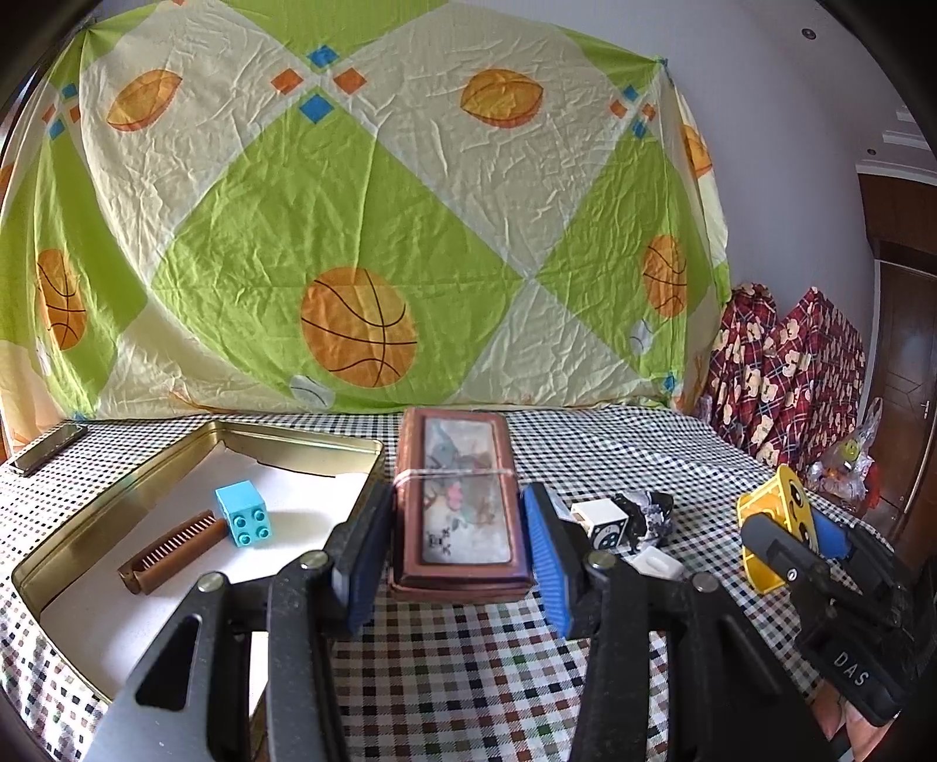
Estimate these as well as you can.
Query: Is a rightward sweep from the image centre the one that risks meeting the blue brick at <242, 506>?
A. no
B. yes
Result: A. no
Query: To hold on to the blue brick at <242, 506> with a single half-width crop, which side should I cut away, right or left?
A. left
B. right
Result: B. right
